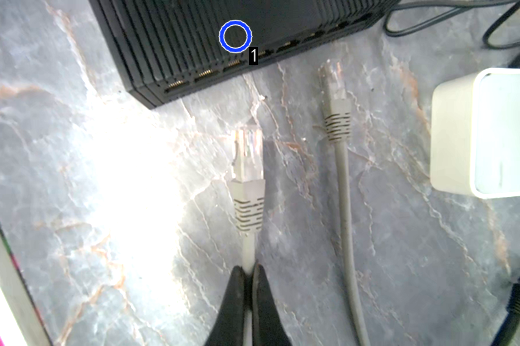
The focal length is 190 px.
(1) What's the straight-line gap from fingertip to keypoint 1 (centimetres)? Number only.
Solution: 10.4
